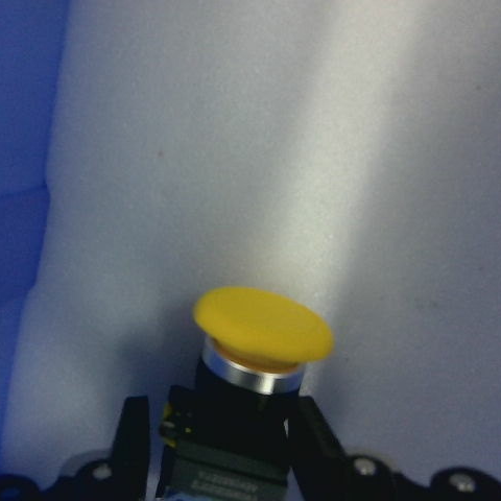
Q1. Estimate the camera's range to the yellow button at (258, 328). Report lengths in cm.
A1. 13.3

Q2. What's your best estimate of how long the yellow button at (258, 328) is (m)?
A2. 0.040

